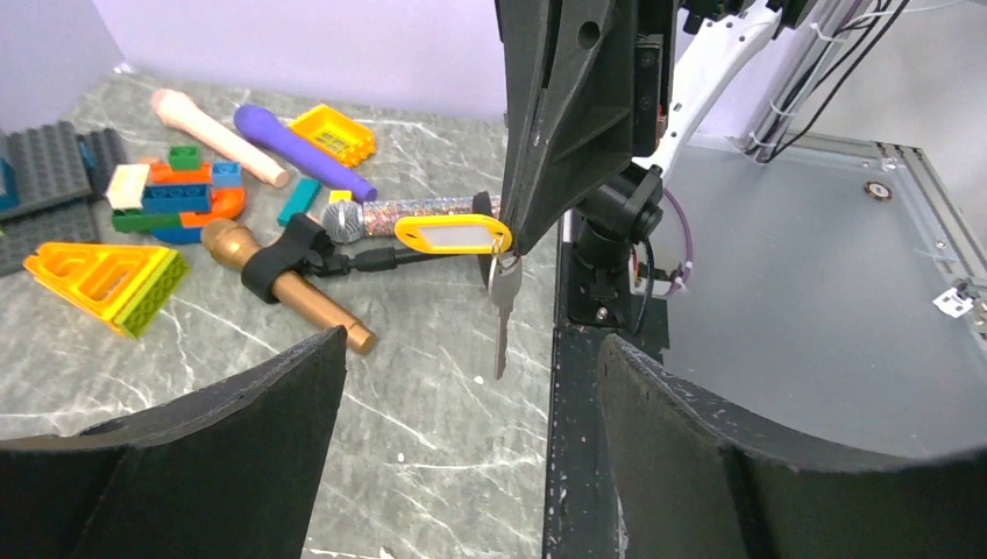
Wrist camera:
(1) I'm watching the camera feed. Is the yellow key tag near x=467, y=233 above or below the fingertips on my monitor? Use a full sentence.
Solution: In the image, the yellow key tag near x=467, y=233 is above the fingertips.
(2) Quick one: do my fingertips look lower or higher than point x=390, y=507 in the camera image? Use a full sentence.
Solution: In the camera image, the fingertips appear higher than point x=390, y=507.
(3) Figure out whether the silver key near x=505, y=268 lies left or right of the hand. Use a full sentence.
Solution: Horizontally, the silver key near x=505, y=268 is offset from the gripper to the right.
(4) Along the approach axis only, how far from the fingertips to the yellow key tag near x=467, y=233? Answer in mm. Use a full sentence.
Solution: Only counting the approach direction, the yellow key tag near x=467, y=233 is forward of the fingertip plane by 51 millimeters.
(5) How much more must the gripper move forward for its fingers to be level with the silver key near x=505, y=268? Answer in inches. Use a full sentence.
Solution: Only counting the approach direction, the silver key near x=505, y=268 is forward of the fingertip plane by 1.9 inches.
